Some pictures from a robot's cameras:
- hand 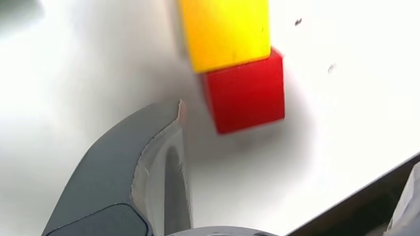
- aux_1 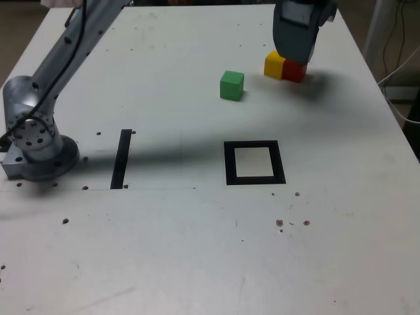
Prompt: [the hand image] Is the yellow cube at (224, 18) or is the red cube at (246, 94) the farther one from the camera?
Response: The red cube.

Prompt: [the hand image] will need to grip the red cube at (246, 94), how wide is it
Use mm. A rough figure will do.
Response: 40 mm.

